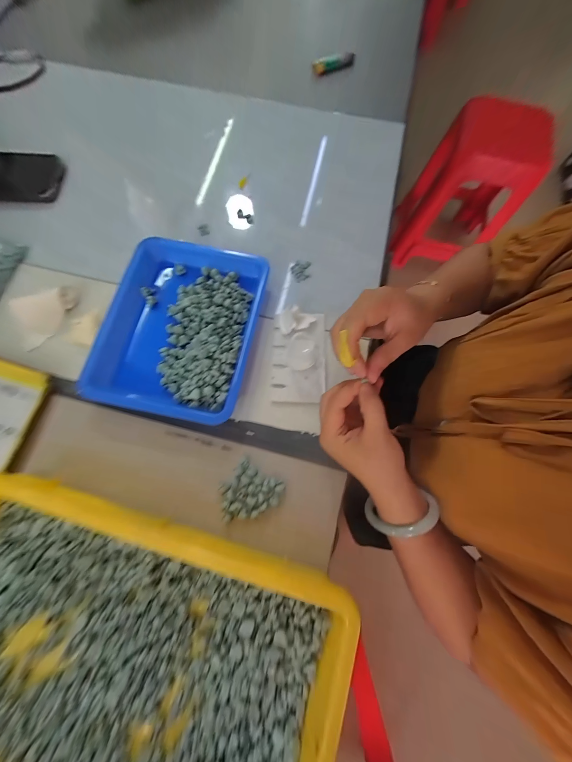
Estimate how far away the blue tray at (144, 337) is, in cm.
28.9
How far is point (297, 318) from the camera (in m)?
0.294
